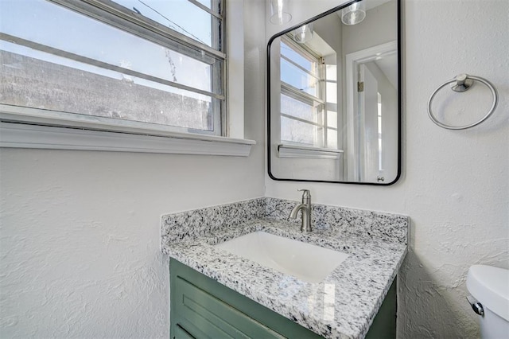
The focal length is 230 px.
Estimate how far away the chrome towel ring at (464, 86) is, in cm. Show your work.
Edges: (427, 102), (498, 102)
True span: about 23.0 cm
Apparent span = 498 - 427 = 71 px
Distance = focal length * true span / apparent span = 230 * 23.0 / 71 = 74.5 cm
